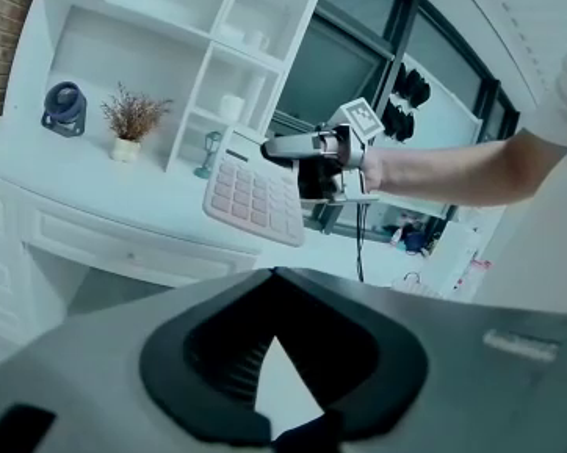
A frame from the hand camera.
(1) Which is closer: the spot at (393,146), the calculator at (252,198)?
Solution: The calculator at (252,198)
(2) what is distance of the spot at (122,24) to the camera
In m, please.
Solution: 0.63 metres
